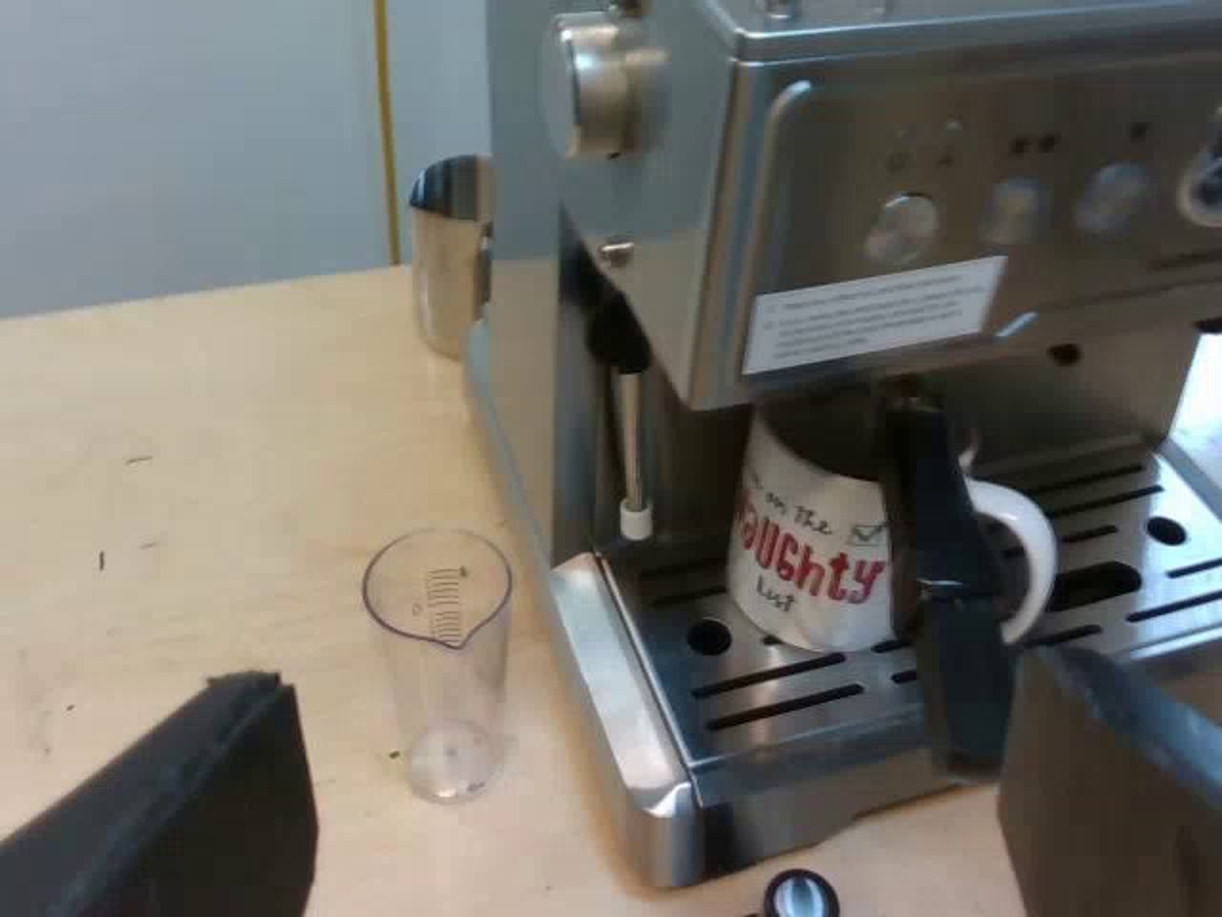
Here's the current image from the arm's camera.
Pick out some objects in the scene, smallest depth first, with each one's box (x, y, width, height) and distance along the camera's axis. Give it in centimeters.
silver espresso machine: [468, 0, 754, 886], 26.5 cm
black portafilter: [878, 382, 136, 399], 29.9 cm
white mug: [727, 411, 329, 240], 42.4 cm
clear plastic measuring cup: [363, 529, 149, 273], 43.2 cm

